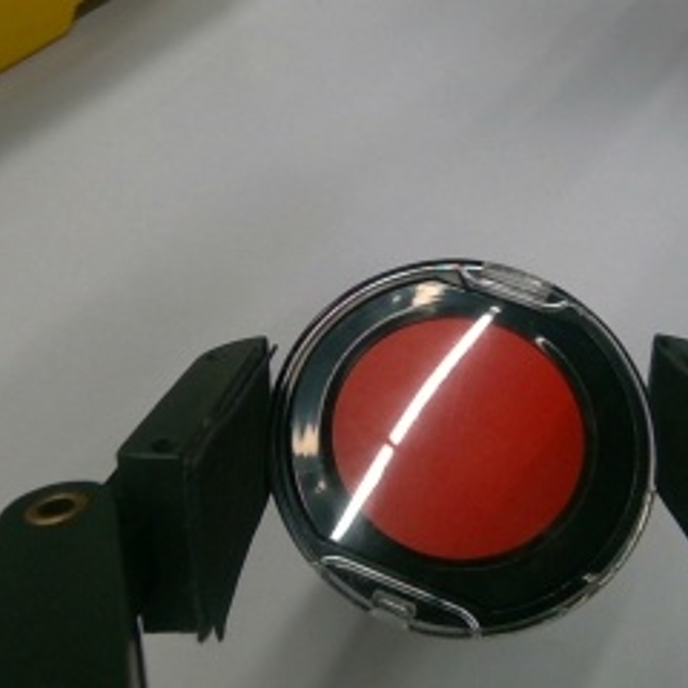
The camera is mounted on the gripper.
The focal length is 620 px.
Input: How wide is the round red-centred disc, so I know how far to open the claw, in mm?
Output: approximately 33 millimetres
